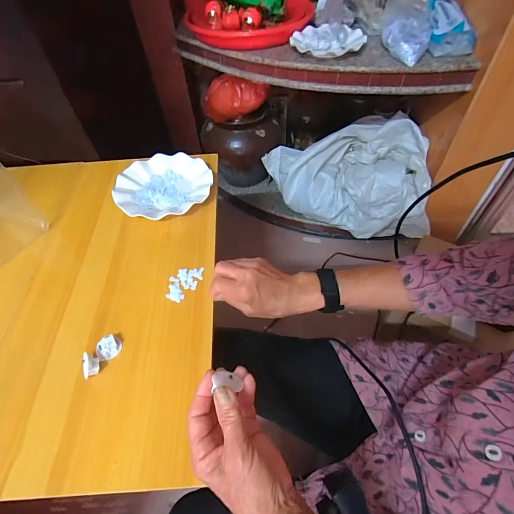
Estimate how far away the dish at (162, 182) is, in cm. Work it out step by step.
Endpoints: (112, 196), (213, 175)
True span ≈ 20.2 cm
Apparent span = √((213 − 112)² + (196 − 175)²) = 103 px
Focal length ≈ 320 px
Distance = focal length × true span ÷ apparent span = 320 × 20.2 ÷ 103 = 62.8 cm
